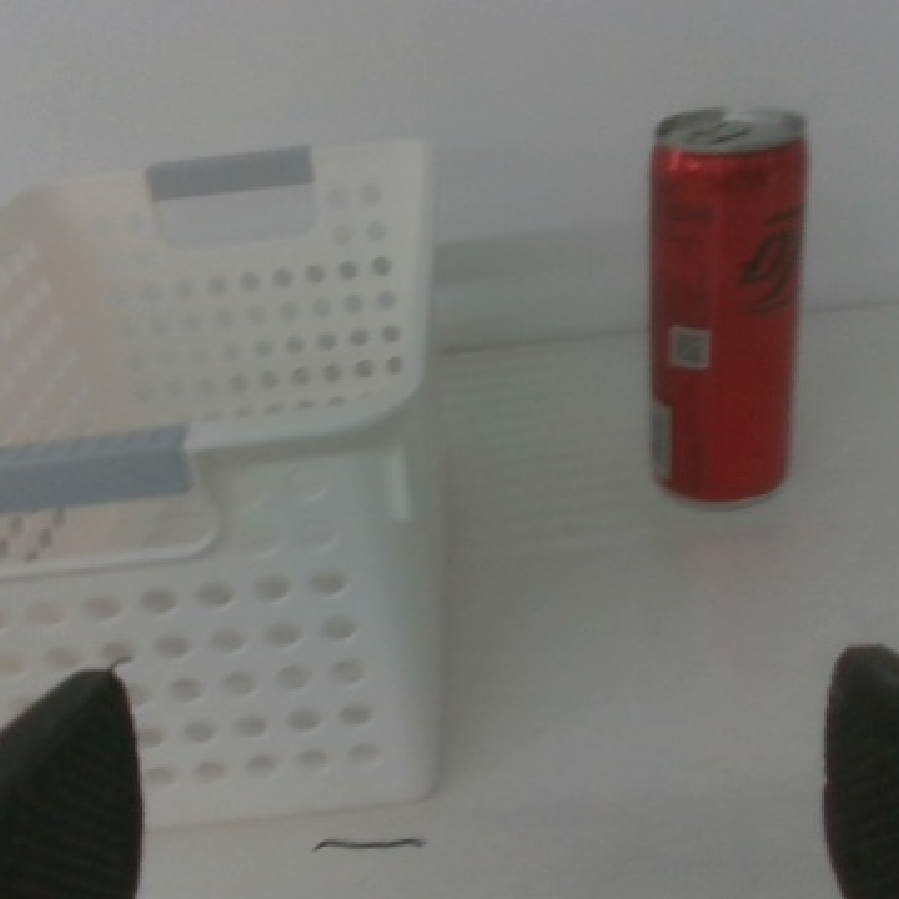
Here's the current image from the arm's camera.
I need to line up with the can at (727, 305). How far sideways? Right: 9.8 centimeters.
How far is the fingertip position from the dustbin at (273, 575)? 15.9 centimeters.
How far must the end effector move forward until its tips are level with the can at (727, 305)? 30.0 centimeters.
